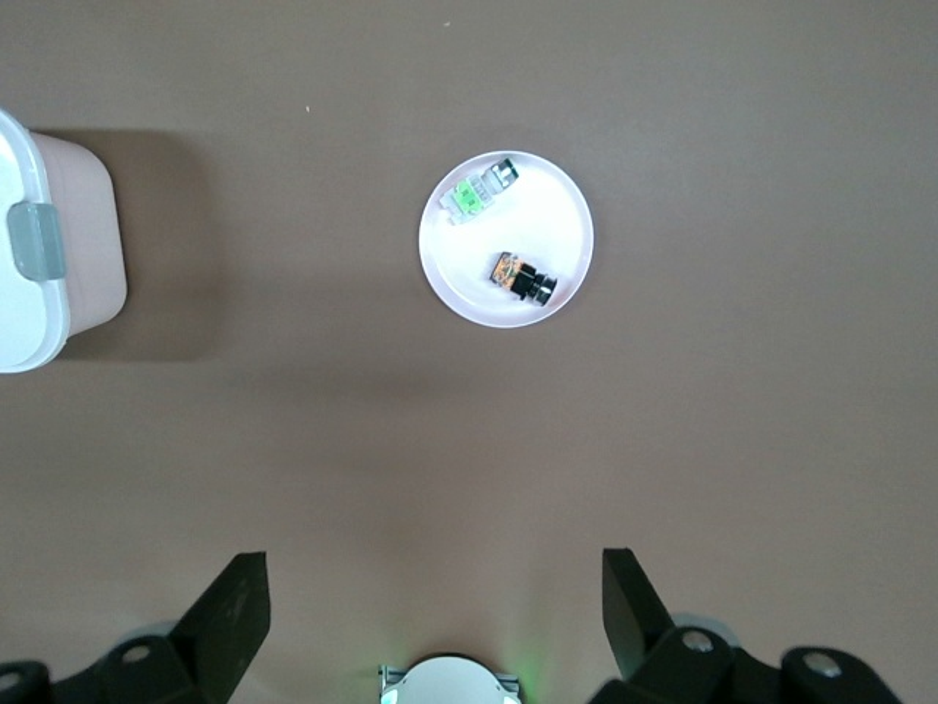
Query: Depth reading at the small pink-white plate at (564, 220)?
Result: 60.7cm
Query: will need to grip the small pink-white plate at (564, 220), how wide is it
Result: 18.8cm
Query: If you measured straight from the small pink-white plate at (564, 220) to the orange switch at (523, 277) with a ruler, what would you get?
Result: 7.7cm
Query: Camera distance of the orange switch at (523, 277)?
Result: 60.3cm
